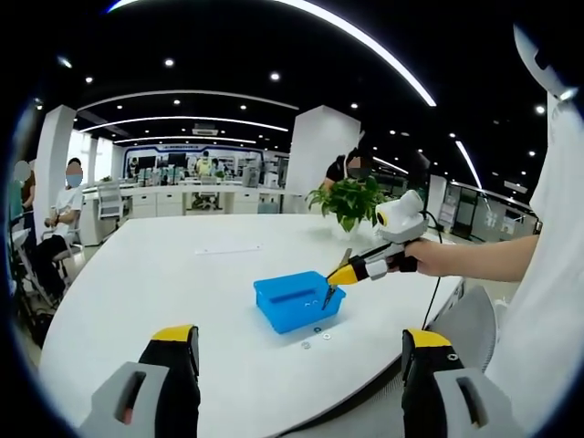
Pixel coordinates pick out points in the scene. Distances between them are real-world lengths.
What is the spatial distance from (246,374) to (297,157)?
3846mm

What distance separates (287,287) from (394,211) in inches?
11.39

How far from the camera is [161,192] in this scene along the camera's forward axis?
2.064 m

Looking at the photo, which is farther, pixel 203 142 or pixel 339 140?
pixel 203 142

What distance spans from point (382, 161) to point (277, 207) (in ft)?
11.015

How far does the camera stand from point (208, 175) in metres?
4.560

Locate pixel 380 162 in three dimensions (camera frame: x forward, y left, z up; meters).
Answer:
(5.043, -2.265, 2.162)

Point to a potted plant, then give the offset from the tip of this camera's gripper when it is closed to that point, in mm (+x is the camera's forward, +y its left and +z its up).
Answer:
(351, 195), offset (714, -215, 241)

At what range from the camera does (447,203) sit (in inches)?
189.00

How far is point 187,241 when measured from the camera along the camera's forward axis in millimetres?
666

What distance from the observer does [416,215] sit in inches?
10.25

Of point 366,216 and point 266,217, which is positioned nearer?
point 366,216

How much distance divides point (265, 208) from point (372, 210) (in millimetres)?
3628

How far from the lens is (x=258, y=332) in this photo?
32.0 centimetres

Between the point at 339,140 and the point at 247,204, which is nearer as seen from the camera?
the point at 247,204

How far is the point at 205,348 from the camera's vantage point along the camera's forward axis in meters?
0.255

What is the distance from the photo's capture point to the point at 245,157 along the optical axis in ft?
17.686

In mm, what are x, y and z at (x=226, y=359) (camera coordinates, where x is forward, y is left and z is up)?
(246, 122, -197)
